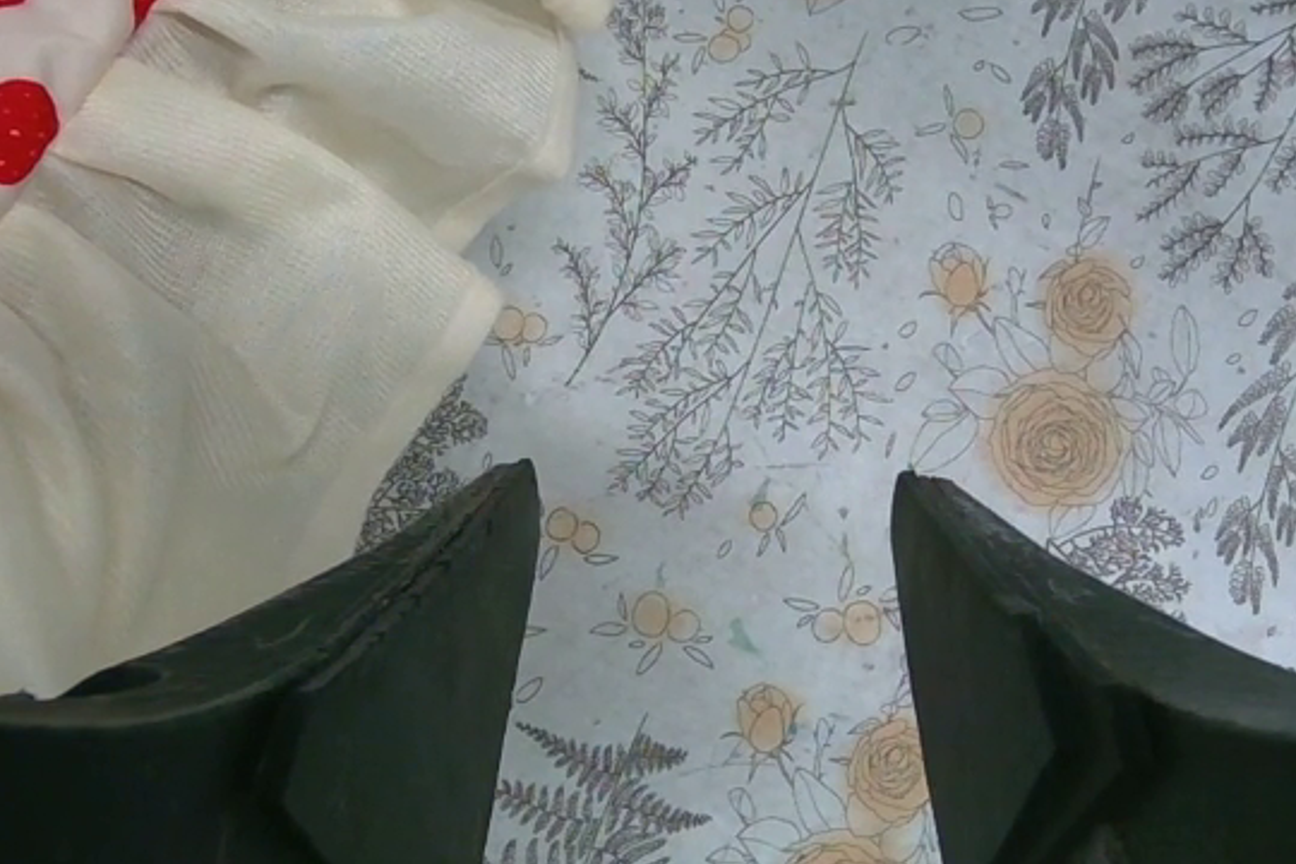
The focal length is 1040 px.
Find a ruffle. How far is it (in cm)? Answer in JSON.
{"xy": [99, 466], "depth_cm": 15.1}
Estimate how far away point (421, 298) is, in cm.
20.4
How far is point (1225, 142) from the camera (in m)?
0.31
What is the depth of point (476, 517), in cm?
11.9
